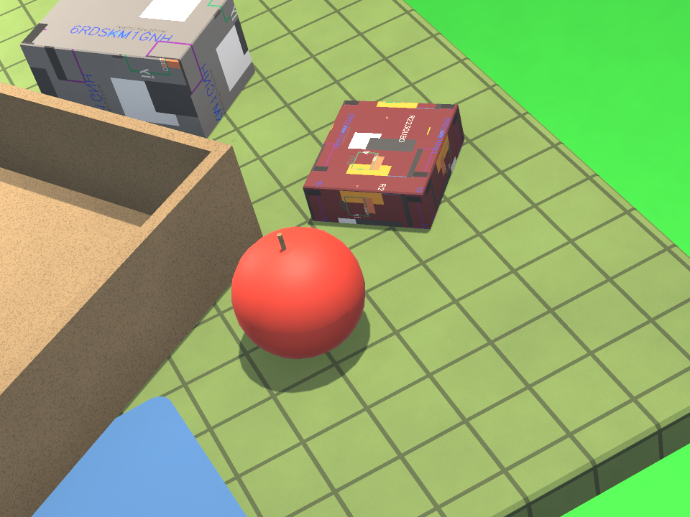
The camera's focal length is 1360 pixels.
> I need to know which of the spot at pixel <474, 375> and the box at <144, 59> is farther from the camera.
The box at <144, 59>.
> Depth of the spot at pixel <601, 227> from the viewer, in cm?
74.9 cm.
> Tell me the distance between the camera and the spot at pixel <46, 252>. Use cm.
82.3 cm.
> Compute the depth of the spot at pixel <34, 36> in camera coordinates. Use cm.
89.0 cm.
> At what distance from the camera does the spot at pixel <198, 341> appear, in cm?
75.0 cm.
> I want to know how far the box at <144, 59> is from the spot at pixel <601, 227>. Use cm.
30.3 cm.
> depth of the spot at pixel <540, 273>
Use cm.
73.4 cm.
